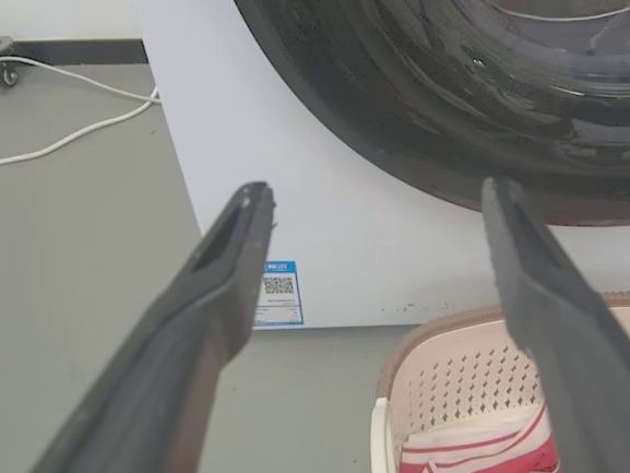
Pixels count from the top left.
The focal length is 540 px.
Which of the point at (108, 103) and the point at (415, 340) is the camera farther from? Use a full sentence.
In this photo, of the point at (108, 103) and the point at (415, 340), the more distant one is the point at (108, 103).
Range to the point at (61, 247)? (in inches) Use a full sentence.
The point at (61, 247) appears at a camera distance of 29.8 inches.
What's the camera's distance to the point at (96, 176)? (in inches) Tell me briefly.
The point at (96, 176) is at a depth of 33.3 inches.
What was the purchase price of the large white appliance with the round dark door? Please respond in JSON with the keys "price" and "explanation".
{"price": null, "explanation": "The purchase price of the appliance cannot be determined from the photo."}
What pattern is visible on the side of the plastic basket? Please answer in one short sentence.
The side of the basket has a pattern of small perforated holes arranged in rows.
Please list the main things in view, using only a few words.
White appliance, basket, fabric, white cable, gripper fingers, grey floor.
